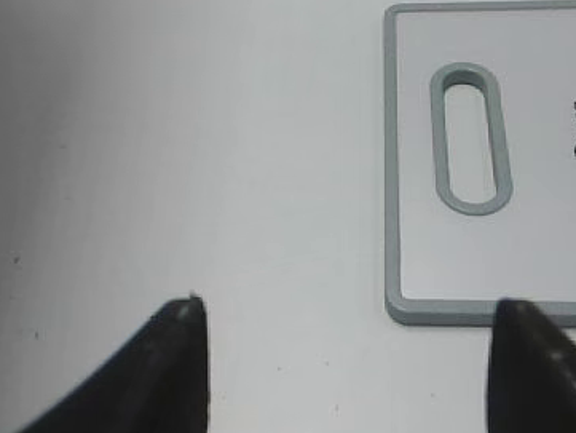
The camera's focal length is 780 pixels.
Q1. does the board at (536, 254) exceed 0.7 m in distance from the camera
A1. no

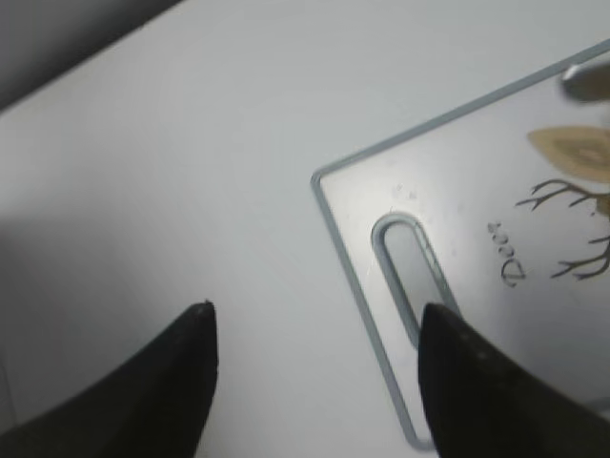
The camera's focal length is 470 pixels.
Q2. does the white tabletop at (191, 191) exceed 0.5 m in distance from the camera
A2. no

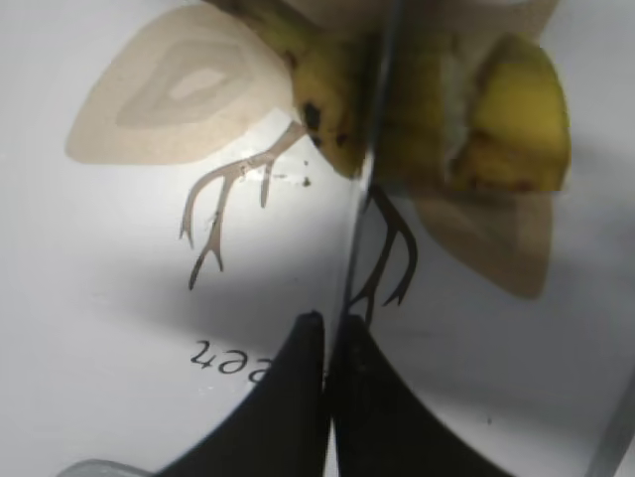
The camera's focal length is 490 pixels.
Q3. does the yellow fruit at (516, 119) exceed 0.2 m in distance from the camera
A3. no

